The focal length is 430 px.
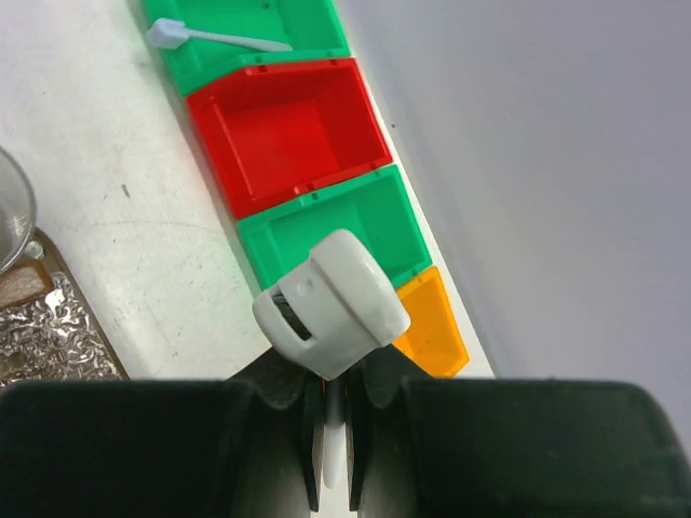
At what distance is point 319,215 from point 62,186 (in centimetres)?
24.6

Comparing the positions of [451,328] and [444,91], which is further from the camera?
[444,91]

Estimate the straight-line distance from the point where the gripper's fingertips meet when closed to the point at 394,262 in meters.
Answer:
0.362

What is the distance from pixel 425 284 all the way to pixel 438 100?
254mm

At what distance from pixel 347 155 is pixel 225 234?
0.573ft

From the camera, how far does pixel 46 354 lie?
0.771 feet

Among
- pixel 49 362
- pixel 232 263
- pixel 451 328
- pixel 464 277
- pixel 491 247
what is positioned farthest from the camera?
pixel 464 277

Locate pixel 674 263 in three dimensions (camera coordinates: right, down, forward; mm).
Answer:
(358, 7, 454)

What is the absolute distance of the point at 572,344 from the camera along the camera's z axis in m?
0.576

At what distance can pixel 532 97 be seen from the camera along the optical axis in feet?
1.576

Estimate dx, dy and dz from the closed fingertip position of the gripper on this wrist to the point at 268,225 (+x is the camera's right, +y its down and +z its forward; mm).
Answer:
(-65, -48, 239)

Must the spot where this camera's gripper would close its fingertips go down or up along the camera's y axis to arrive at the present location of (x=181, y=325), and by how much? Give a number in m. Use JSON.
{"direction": "down", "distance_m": 0.041}

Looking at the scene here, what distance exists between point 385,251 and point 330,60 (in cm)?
21.9

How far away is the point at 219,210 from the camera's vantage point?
1.358ft

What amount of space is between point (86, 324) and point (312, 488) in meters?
0.226

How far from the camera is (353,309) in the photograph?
8.3 cm

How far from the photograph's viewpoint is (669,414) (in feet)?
1.730

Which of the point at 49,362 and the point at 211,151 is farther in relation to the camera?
the point at 211,151

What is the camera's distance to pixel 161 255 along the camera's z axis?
37.3 cm

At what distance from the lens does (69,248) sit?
0.330 meters

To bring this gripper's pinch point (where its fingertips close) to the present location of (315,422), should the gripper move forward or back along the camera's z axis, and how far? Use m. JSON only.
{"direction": "back", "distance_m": 0.062}

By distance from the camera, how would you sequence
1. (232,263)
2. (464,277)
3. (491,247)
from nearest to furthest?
(232,263) < (491,247) < (464,277)

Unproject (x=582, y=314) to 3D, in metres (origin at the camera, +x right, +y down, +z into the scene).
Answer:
(0.311, 0.074, 0.548)

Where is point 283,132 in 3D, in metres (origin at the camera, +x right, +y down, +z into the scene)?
(-0.067, -0.139, 0.473)

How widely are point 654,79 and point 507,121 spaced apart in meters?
0.148

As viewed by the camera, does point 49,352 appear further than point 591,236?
No

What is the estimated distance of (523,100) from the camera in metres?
0.489
